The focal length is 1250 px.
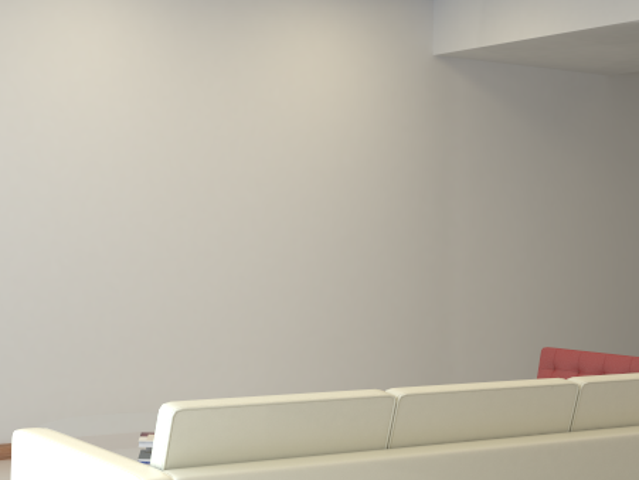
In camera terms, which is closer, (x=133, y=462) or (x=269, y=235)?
(x=133, y=462)

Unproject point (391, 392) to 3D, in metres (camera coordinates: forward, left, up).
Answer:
(3.93, -0.22, -0.47)

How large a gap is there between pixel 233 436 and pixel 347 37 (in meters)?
5.78

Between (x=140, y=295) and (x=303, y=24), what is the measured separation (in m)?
2.25

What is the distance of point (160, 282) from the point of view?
26.8 ft

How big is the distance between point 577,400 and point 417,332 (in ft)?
16.5

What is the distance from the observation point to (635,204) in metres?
10.7

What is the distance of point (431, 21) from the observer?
30.9ft

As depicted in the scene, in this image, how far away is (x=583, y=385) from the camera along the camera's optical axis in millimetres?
4343

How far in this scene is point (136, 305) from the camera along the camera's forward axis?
26.5 ft

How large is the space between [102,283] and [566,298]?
408cm

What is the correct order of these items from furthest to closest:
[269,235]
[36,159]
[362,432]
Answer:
[269,235], [36,159], [362,432]

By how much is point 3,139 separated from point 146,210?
106 cm

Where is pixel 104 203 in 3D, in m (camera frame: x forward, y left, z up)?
(7.93, 1.37, 0.23)

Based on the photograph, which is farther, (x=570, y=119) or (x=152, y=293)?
(x=570, y=119)

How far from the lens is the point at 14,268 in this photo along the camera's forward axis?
7601 mm

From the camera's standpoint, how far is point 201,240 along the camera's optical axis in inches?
328

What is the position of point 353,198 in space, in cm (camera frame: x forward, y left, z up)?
(904, -24, 30)

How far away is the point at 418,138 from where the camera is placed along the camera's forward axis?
9370 millimetres

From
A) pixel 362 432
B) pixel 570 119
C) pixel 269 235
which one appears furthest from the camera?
pixel 570 119

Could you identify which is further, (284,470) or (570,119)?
(570,119)

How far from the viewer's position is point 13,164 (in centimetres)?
758

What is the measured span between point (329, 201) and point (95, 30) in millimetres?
2108
